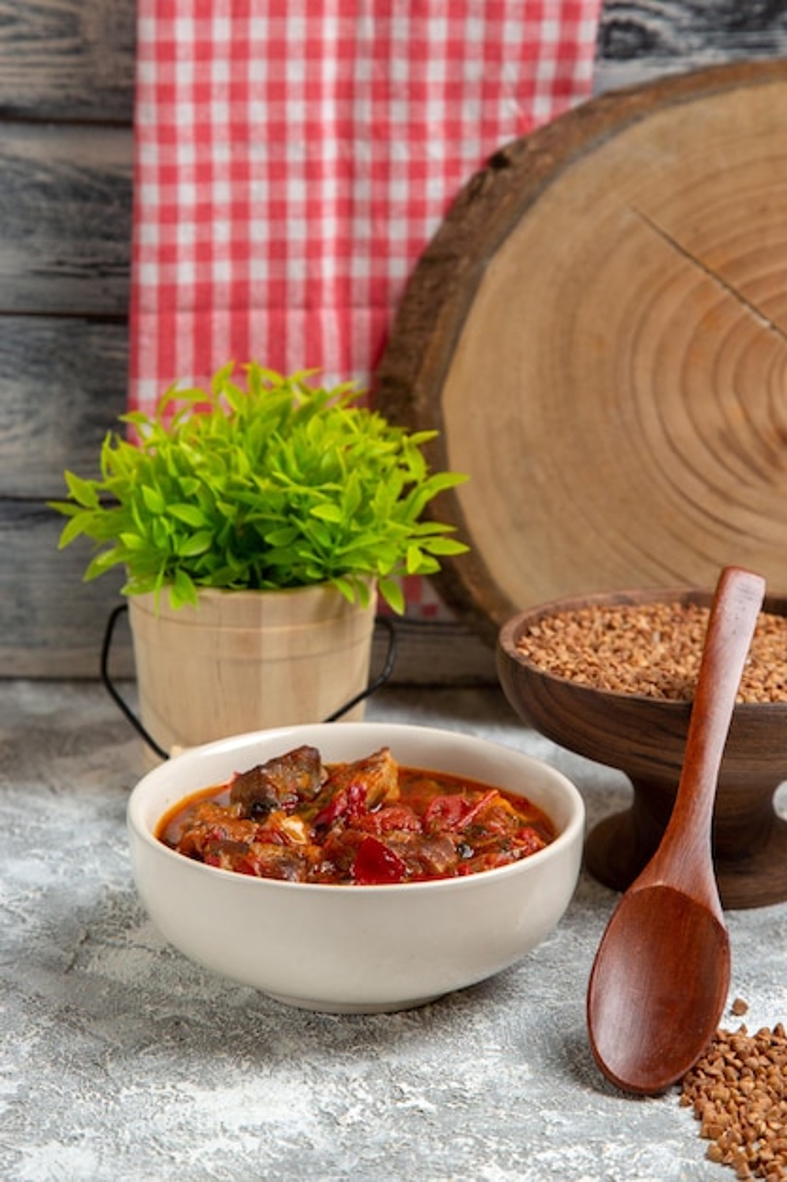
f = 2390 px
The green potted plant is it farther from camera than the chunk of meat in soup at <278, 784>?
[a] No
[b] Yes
b
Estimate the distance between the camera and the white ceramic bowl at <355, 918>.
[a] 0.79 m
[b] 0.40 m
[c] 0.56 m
a
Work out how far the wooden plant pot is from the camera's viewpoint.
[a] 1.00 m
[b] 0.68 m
a
